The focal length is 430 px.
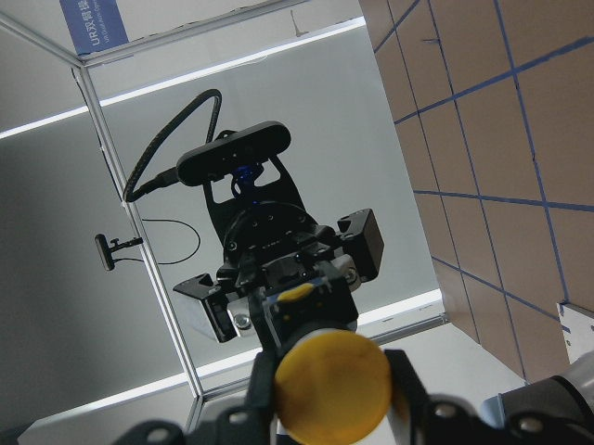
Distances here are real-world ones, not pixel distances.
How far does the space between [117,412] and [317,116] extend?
2.095 meters

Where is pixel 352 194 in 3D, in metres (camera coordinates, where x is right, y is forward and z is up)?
(0.305, 2.474, 0.163)

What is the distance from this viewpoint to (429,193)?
1327mm

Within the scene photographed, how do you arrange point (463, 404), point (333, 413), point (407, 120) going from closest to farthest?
point (463, 404), point (333, 413), point (407, 120)

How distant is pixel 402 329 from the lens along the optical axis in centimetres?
159.2

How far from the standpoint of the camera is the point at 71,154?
2.349 metres

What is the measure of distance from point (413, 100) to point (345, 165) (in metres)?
1.242

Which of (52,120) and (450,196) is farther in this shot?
(52,120)

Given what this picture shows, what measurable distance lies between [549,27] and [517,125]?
7.49 inches

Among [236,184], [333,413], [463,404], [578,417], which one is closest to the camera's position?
[463,404]

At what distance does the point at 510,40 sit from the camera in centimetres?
71.9

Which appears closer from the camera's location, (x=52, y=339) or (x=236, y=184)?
(x=236, y=184)

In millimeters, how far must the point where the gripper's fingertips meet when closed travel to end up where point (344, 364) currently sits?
28

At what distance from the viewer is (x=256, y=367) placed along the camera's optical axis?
0.145 m

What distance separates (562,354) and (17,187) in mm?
2603

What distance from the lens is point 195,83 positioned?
7.796 ft

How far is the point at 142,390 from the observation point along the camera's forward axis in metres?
2.521

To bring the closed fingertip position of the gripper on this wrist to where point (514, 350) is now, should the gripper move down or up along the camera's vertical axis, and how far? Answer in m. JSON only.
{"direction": "down", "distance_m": 0.267}

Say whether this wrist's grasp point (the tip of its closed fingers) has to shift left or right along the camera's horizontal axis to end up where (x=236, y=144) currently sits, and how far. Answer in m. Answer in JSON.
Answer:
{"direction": "left", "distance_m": 0.057}

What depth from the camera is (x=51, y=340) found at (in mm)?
2472

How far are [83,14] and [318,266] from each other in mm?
2748

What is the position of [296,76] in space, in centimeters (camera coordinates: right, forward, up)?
(-1.3, 238.8, 80.9)

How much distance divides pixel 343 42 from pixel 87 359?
2.314m

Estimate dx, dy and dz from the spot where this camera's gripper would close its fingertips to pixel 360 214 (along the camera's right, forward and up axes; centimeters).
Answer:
(2.8, 11.6, 6.3)

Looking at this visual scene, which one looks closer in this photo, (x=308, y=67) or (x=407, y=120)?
(x=407, y=120)

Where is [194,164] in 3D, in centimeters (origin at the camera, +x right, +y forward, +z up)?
(-7.4, 30.8, 4.1)

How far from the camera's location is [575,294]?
76.3 cm
